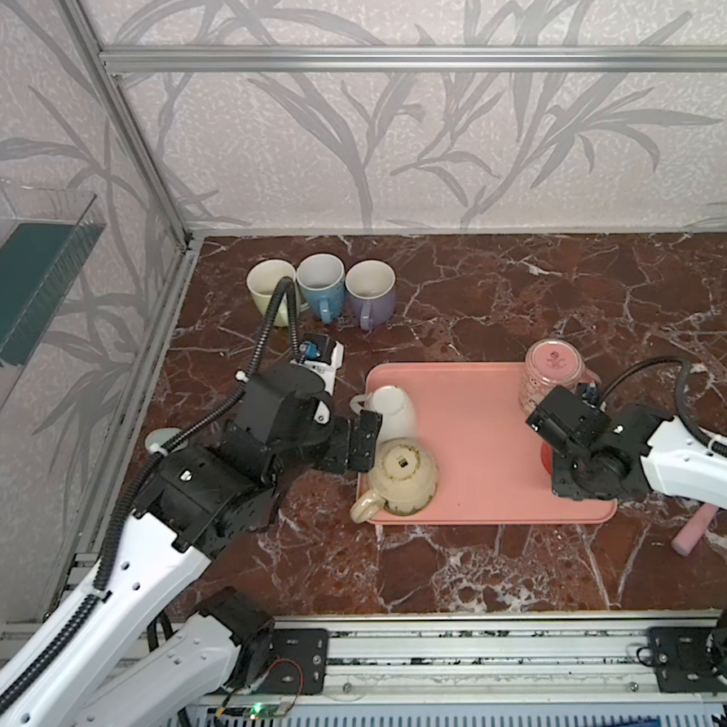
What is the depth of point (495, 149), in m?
1.13
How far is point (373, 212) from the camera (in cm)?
125.1
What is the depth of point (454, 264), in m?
1.19
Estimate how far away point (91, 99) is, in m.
0.98
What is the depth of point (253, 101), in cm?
104.6
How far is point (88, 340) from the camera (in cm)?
97.3
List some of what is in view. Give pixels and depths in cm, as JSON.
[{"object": "blue polka dot mug", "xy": [320, 275], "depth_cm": 107.7}, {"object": "lavender ceramic mug", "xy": [372, 284], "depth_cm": 108.5}]
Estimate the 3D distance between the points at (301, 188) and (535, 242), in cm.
48.5
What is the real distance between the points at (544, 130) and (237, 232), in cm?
65.7
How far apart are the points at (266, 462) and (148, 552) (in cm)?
10.9
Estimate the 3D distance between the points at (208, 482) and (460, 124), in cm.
79.1
